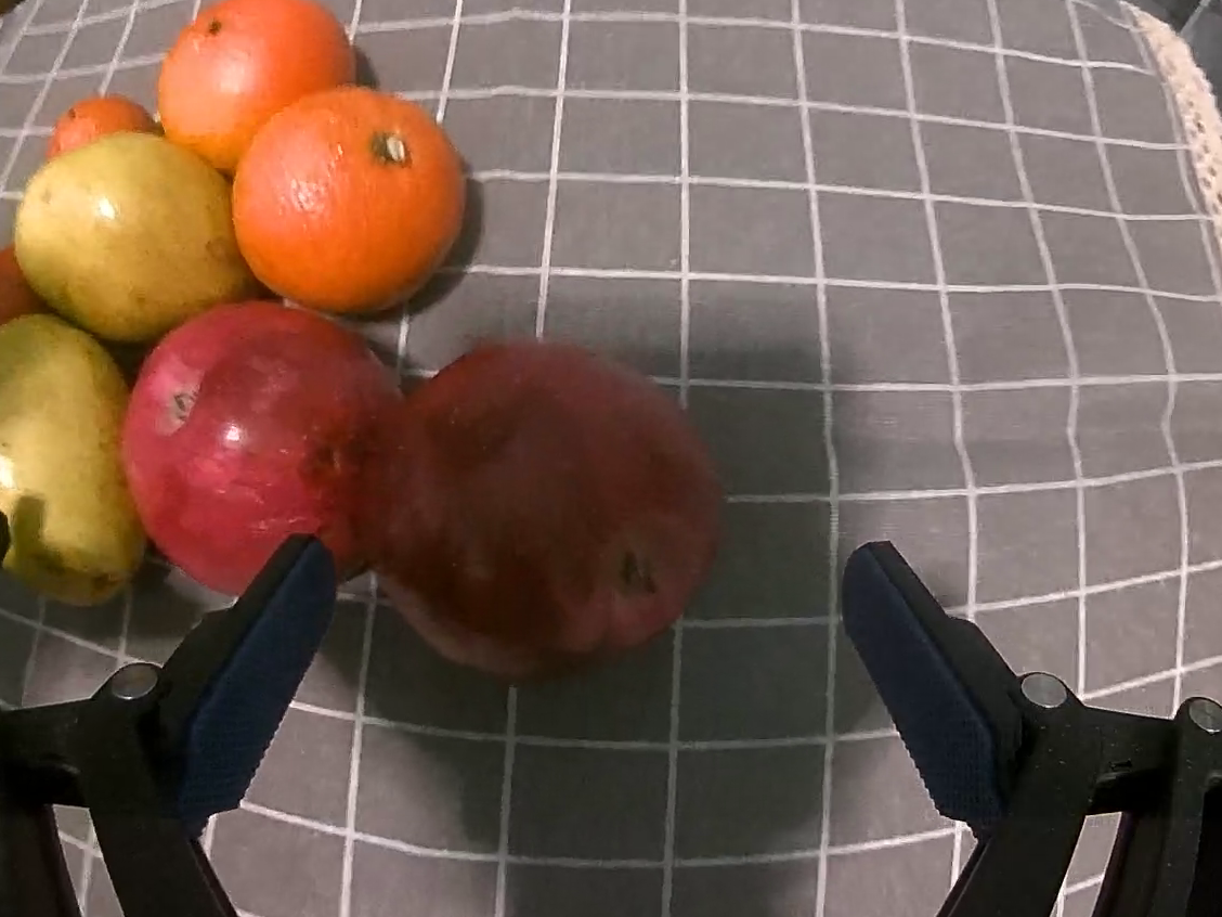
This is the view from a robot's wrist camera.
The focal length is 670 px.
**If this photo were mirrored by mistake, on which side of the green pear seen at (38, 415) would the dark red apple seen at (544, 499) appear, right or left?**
Left.

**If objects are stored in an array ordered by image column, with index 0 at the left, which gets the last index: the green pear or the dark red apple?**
The dark red apple.

